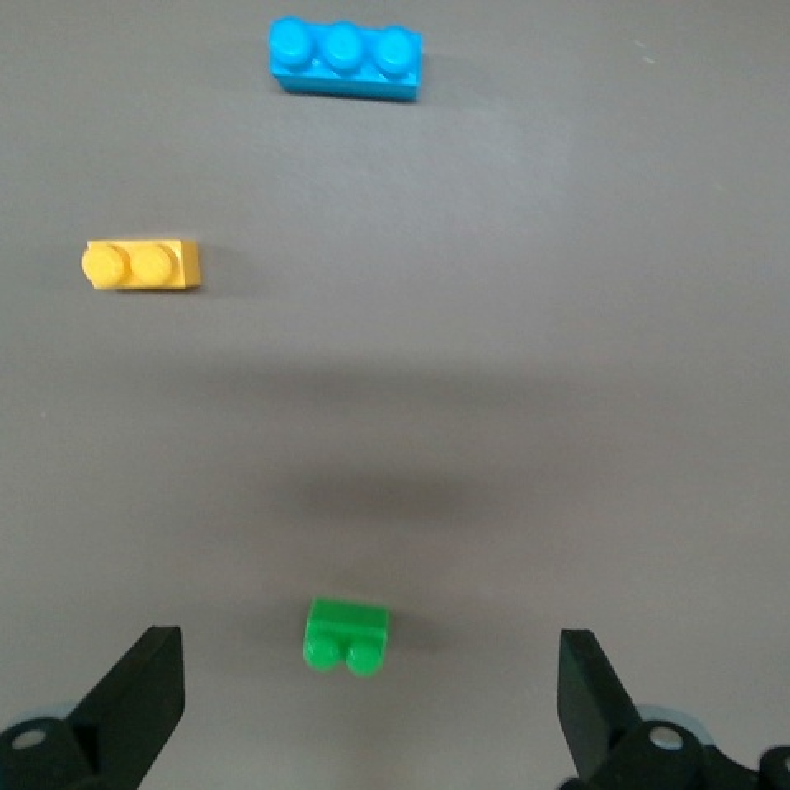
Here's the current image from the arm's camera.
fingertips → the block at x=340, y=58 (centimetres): 35.6
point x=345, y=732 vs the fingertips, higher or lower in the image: lower
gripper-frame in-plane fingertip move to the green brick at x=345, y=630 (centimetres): left: 4.4, down: 14.6
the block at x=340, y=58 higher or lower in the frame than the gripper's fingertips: higher
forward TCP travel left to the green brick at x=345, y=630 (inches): 12.8
